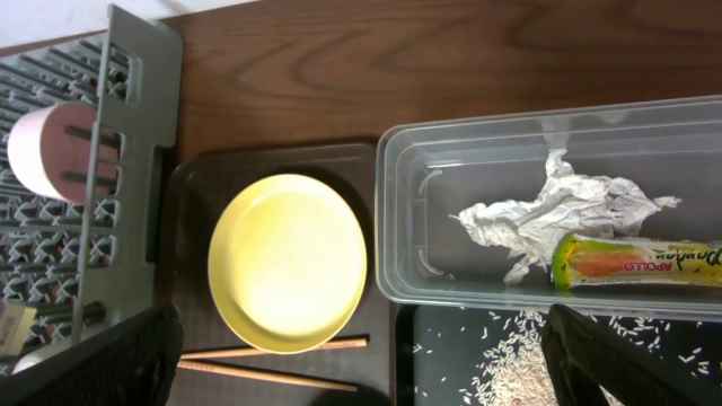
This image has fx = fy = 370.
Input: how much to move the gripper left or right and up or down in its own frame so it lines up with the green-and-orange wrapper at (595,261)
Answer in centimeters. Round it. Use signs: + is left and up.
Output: -19, -9
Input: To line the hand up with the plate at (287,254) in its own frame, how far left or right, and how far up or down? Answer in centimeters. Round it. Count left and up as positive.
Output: 8, -15
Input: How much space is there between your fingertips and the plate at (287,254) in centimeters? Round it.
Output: 32
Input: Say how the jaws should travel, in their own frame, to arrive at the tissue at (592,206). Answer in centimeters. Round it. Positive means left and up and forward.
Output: -19, -6, 20
